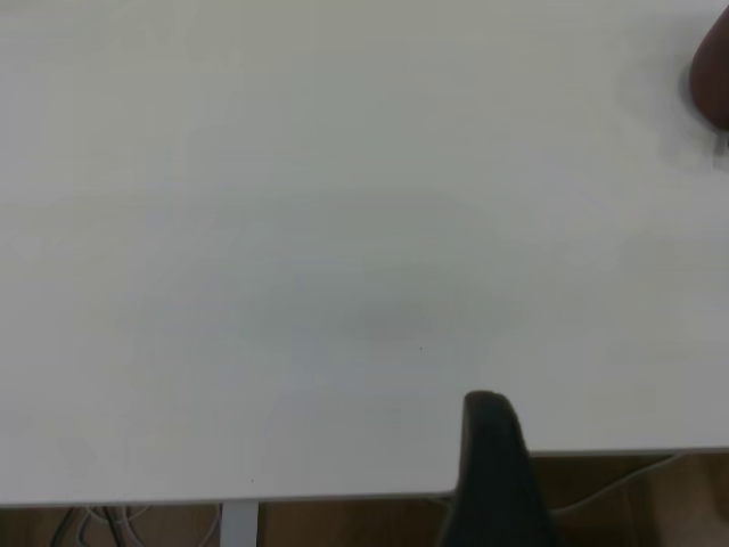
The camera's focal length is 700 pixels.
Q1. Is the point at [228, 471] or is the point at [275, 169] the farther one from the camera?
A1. the point at [275, 169]

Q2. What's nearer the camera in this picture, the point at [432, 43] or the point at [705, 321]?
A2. the point at [705, 321]

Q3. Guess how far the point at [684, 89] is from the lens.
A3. 579 millimetres

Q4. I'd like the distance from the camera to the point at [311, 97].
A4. 579 millimetres

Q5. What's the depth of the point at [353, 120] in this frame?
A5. 570 millimetres

